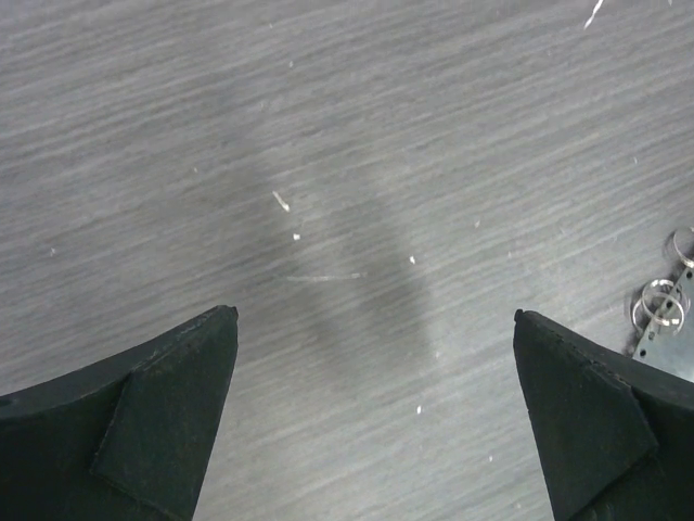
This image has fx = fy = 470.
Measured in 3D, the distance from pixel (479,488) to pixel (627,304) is 12.1 centimetres.
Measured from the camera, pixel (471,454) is 22.8 centimetres away.
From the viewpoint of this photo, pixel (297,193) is 22.1 centimetres away.
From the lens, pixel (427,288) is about 22.5 centimetres away.
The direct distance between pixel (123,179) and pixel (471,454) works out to 20.9 centimetres.
